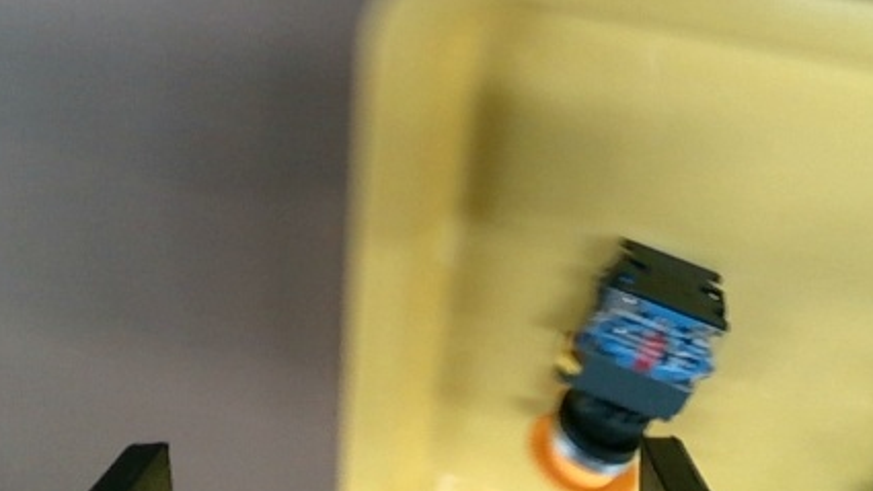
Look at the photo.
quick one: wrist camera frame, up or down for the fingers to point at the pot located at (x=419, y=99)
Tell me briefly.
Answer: I can't tell, because I don't see any pot.
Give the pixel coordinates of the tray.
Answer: (x=372, y=284)
